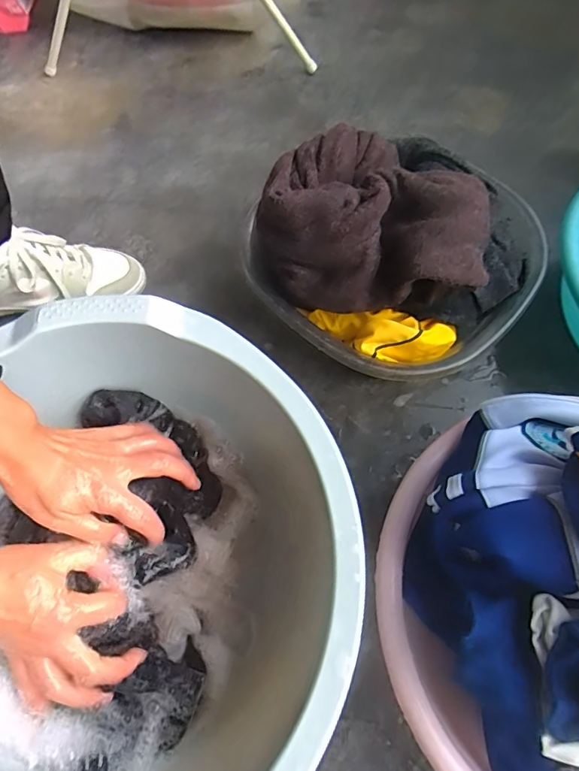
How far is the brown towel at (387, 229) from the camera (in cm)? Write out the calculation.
Edge pixels: (255, 218), (490, 218)
Physical size: about 23.2 cm
Size in pixels = 490 - 255 = 235 px
Focal length: about 460 px
Distance from the camera = focal length * physical size / size in pixels = 460 * 23.2 / 235 = 45.4 cm
